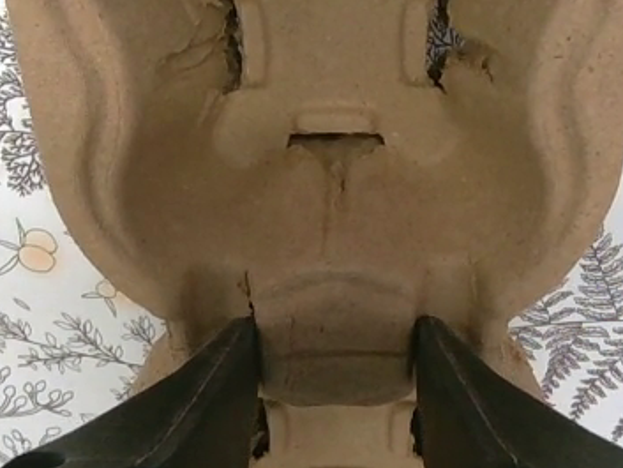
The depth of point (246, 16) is 150mm.
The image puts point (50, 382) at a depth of 233mm.
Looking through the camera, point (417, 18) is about 149mm away.
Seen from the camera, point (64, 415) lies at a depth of 239mm.
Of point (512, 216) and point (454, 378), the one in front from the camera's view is point (454, 378).
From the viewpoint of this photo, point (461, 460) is 86mm away.
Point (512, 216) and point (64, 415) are 175mm apart.
